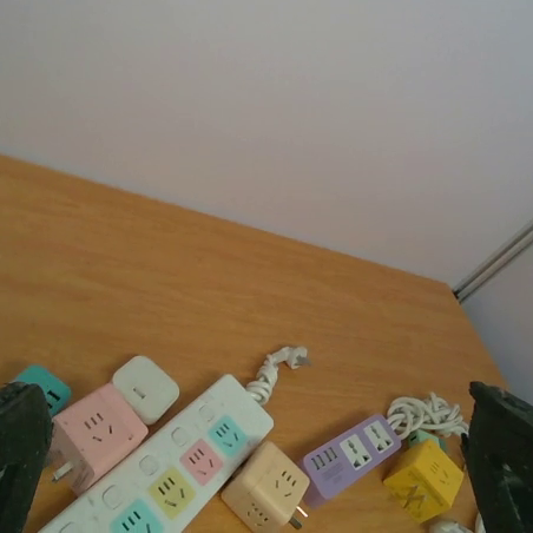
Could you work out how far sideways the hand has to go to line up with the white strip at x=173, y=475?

Maybe 74 mm left.

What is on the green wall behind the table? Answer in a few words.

The wall is pale, not green.

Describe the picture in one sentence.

Several colourful power strips, plug adapters and chargers lie along a wooden surface against a pale wall, with dark gripper fingers at the edges.

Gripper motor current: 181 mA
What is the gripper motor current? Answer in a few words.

181 mA

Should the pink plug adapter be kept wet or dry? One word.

Dry

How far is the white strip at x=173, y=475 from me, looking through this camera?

About 418 mm from the camera.

